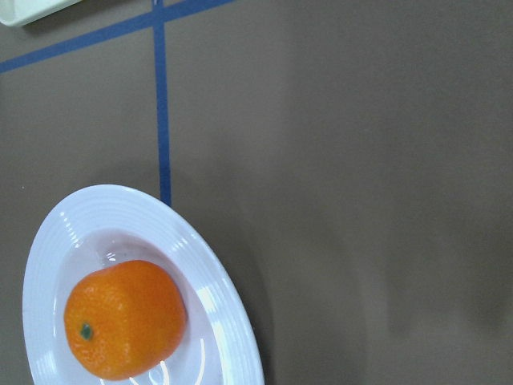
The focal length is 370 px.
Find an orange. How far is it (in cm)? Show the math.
Pixel: (125, 317)
Opposite edges: (67, 340), (181, 301)
Span in the image = sqrt((181 - 67)^2 + (340 - 301)^2) = 120 px
Actual span ≈ 7.1 cm
Distance from the camera = focal length * actual span / span in the image = 370 * 7.1 / 120 = 21.9 cm
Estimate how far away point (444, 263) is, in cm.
17.2
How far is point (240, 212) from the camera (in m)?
0.227
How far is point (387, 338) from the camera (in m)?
0.187
